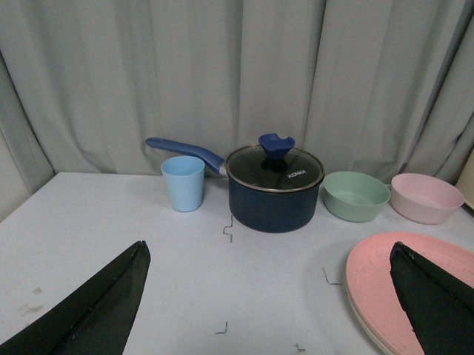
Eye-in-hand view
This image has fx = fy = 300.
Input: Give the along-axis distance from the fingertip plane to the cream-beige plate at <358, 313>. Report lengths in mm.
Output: 145 mm.
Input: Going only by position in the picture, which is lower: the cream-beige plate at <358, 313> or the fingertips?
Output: The cream-beige plate at <358, 313>.
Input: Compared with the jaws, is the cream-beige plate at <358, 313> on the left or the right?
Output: Right.
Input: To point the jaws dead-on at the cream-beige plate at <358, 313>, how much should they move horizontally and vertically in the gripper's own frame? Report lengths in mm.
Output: 136 mm right / 239 mm down.
